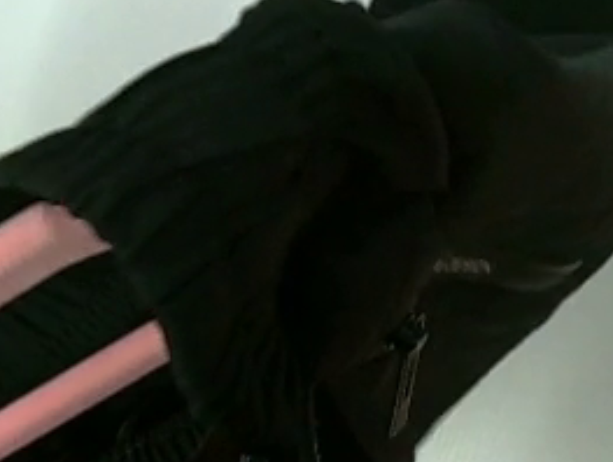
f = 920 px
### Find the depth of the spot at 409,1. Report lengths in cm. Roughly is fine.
approximately 43 centimetres

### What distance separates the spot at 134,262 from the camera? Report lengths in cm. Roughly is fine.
approximately 11 centimetres

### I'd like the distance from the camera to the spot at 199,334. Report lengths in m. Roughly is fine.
approximately 0.12 metres

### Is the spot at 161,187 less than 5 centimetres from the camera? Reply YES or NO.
NO

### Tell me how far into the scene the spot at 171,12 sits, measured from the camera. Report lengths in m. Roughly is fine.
approximately 0.48 metres

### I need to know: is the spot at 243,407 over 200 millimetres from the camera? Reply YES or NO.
NO

